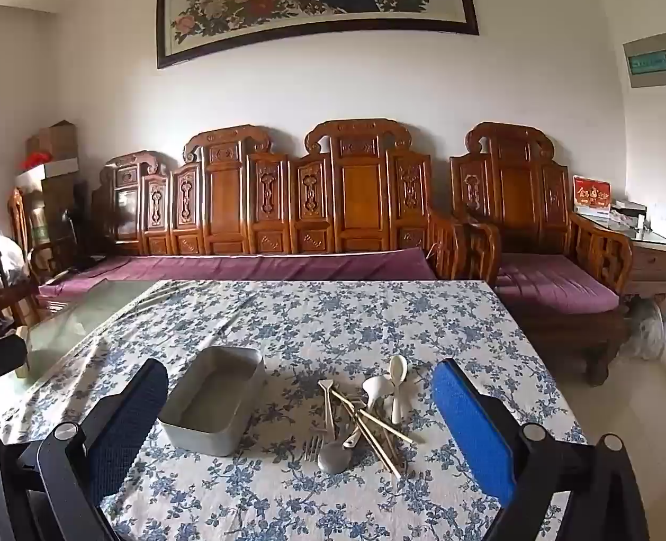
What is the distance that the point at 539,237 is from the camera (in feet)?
4.73

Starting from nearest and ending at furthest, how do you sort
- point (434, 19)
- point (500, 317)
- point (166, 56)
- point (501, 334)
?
point (501, 334) → point (500, 317) → point (434, 19) → point (166, 56)

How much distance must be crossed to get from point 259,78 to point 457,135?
1.08 metres

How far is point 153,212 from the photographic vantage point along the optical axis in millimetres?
1717

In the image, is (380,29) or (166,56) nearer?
(380,29)

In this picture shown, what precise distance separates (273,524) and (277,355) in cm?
36.7

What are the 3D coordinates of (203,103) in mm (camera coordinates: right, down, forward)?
(-711, -951, 1562)

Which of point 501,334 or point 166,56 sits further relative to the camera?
point 166,56

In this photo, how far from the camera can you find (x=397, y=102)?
147.0cm

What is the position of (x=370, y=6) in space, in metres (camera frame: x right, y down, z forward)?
(0.235, -1.360, 1.269)

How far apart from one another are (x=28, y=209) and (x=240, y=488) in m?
2.21

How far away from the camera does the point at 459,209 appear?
150.5 cm

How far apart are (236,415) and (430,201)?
1.37 meters

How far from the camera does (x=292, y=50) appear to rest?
56.00 inches

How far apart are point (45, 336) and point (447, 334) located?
108.7 cm

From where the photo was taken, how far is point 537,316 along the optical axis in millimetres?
958

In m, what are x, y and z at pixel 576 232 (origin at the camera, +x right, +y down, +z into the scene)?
(1.274, -0.197, 1.336)

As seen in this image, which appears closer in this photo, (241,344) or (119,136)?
(241,344)

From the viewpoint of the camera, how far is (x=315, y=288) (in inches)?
36.92

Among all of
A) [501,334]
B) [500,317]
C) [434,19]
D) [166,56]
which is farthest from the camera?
[166,56]

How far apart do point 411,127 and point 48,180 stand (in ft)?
7.23

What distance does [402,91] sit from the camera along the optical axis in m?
1.45

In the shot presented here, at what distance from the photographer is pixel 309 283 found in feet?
3.20
